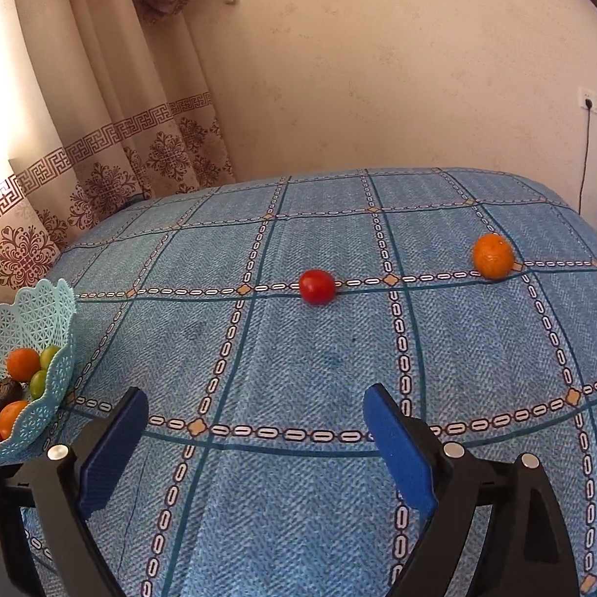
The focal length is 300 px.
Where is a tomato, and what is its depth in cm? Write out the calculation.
Location: (317, 286)
Edge pixels: (298, 290), (335, 284)
Apparent span = √((335 − 298)² + (290 − 284)²) = 37 px
True span ≈ 2.8 cm
Distance from the camera = focal length × true span / apparent span = 300 × 2.8 / 37 = 22.7 cm
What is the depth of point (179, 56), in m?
0.739
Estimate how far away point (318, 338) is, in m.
0.209
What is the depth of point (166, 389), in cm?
20.6
